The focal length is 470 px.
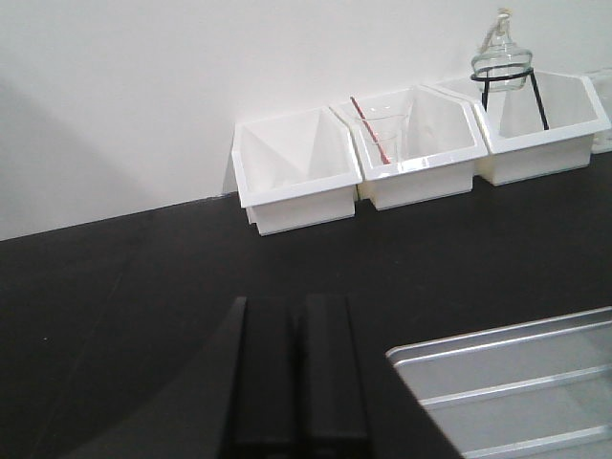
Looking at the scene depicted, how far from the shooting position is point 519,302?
40.2cm

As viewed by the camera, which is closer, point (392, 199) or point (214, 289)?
point (214, 289)

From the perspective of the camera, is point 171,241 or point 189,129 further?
point 189,129

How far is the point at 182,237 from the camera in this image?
26.31 inches

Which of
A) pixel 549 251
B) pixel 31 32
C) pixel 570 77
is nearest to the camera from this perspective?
pixel 549 251

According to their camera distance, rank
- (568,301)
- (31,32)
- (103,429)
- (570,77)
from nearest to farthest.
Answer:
1. (103,429)
2. (568,301)
3. (570,77)
4. (31,32)

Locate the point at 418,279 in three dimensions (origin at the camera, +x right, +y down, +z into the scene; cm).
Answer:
(11.8, 6.9, 46.1)

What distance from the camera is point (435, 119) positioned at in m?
0.698

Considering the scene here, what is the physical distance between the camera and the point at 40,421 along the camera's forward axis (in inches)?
14.98

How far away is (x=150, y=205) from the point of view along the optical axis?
80.3 cm

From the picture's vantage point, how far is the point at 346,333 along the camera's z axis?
0.094m

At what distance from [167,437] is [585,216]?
0.554m

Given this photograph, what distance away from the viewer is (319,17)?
28.26 inches

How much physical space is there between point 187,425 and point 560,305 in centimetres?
40.0

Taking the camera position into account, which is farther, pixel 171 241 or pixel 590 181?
pixel 171 241

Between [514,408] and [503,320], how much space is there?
93 millimetres

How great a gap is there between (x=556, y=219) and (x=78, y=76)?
0.679 meters

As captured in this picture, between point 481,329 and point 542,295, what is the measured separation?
70mm

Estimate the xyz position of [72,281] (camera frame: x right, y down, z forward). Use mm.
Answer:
(-287, 92, 607)

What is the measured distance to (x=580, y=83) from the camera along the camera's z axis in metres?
0.613

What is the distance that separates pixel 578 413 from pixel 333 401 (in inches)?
11.40

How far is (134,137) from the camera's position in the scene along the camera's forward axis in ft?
2.492

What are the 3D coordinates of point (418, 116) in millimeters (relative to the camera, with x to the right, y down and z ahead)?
(196, -150, 763)
